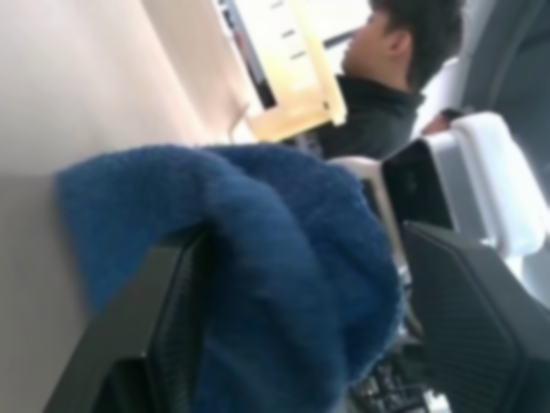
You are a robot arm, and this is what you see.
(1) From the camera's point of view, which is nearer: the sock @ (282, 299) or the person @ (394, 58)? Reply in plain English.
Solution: Between the sock @ (282, 299) and the person @ (394, 58), the one that comes first in depth is the sock.
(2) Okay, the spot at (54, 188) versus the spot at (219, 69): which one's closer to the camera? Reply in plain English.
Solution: The nearer to the camera, of the spot at (54, 188) and the spot at (219, 69), is the spot at (54, 188).
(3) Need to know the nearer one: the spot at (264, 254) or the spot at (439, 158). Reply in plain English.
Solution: Of the spot at (264, 254) and the spot at (439, 158), the one in front from the camera's view is the spot at (264, 254).
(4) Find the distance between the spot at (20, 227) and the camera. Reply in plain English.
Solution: The spot at (20, 227) sits 10.1 cm from the camera.
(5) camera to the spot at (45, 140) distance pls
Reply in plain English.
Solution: In camera coordinates, the spot at (45, 140) has a depth of 12.2 cm.
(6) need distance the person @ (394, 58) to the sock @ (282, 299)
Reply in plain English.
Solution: Going straight from the person @ (394, 58) to the sock @ (282, 299) covers 95.9 cm.
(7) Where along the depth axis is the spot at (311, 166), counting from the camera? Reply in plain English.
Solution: The distance from the camera to the spot at (311, 166) comes out to 10.9 cm.
